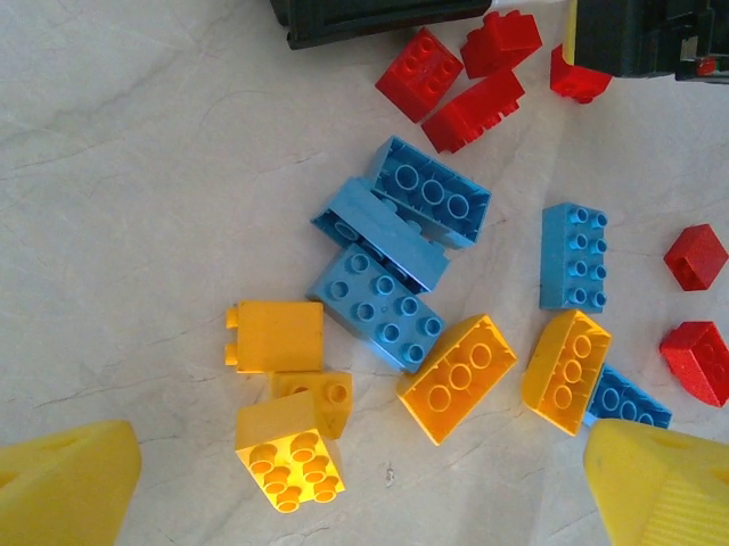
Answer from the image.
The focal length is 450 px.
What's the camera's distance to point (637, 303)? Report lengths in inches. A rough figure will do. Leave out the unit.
12
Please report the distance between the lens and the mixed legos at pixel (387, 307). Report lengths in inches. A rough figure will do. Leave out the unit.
8
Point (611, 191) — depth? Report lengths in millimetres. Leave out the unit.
307
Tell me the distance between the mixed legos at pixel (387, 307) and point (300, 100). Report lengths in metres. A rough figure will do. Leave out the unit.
0.12
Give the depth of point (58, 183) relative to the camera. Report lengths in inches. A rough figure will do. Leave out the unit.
7
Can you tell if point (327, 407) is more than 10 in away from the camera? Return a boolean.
False
